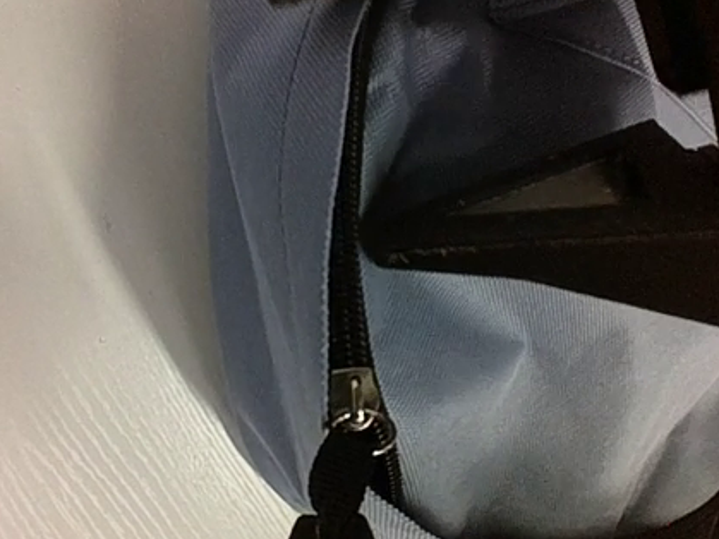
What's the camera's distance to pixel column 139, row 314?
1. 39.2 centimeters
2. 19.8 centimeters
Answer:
2. 19.8 centimeters
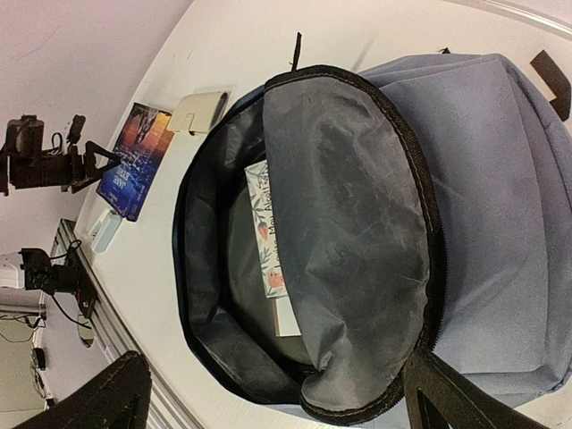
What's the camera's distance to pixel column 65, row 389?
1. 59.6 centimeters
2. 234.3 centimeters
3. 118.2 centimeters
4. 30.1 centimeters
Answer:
1. 59.6 centimeters
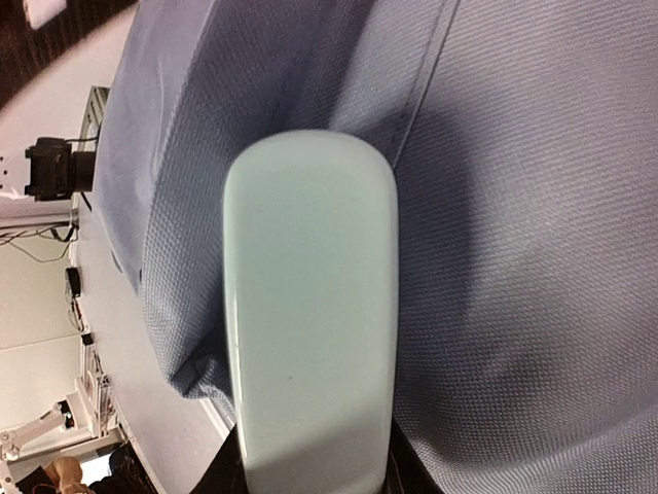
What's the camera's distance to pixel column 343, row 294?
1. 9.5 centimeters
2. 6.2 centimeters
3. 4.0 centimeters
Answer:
2. 6.2 centimeters
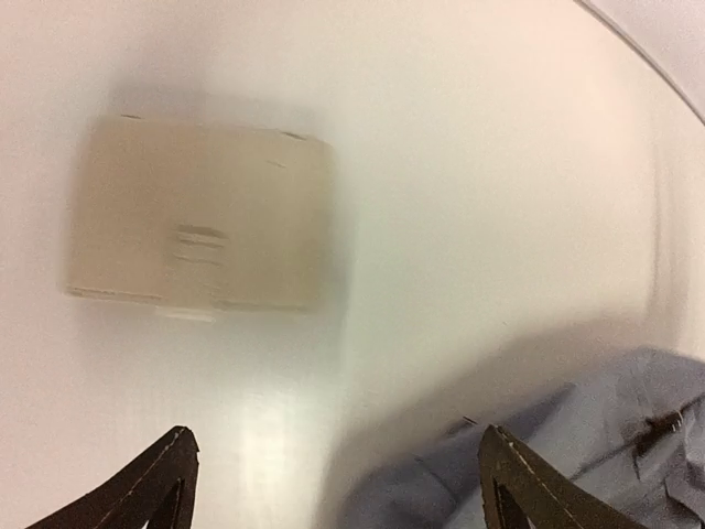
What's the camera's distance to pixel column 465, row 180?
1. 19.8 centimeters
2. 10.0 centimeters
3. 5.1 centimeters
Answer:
1. 19.8 centimeters
